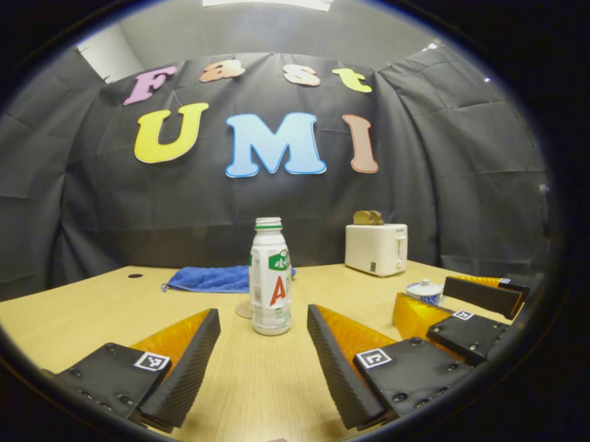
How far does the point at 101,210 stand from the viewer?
1.738 feet

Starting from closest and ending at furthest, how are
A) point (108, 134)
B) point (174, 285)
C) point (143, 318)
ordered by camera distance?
1. point (143, 318)
2. point (174, 285)
3. point (108, 134)

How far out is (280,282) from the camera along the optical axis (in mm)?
262

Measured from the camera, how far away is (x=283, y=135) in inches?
27.30

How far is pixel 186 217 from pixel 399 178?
3.038ft

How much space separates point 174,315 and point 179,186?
0.513 metres

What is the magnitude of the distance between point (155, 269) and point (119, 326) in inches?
17.77

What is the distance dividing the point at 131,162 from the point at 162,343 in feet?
2.722

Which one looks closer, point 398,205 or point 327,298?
point 327,298

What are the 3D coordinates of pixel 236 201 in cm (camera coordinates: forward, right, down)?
(66.6, -20.0, -8.0)

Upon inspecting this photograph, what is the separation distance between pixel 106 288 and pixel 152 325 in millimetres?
299

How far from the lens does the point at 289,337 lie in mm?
267

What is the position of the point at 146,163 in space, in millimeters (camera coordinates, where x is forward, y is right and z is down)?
(580, -561, -263)

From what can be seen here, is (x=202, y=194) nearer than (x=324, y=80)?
Yes

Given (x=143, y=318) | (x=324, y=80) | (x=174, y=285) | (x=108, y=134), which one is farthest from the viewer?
(x=324, y=80)

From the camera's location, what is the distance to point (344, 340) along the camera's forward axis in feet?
0.302

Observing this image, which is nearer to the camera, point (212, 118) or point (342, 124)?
point (212, 118)

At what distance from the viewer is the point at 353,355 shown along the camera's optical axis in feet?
0.248

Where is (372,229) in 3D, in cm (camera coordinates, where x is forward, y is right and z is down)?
(58.3, 24.1, 2.8)

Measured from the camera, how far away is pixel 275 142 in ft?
2.257

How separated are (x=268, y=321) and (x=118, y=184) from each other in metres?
0.800

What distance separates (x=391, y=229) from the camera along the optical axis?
53.6 cm

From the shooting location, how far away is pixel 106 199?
1.757ft
